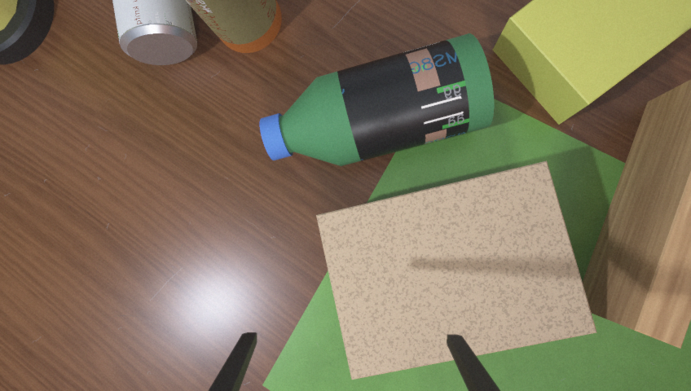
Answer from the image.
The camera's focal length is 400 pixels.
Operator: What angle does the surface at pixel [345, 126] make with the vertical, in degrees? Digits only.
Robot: 63
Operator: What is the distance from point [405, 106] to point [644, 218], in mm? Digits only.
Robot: 151
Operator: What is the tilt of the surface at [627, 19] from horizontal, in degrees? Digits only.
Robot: 0
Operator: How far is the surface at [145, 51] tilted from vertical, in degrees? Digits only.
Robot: 0
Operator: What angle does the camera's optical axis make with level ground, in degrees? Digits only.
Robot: 81
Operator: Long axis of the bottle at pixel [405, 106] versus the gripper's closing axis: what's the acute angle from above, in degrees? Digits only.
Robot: 14
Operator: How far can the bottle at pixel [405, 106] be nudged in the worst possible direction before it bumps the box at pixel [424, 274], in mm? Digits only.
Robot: 31
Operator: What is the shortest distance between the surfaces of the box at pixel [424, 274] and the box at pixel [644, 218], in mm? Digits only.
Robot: 12
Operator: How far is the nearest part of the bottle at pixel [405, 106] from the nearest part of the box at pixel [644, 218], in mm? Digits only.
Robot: 97
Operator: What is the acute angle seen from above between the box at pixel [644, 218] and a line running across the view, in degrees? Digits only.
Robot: 68
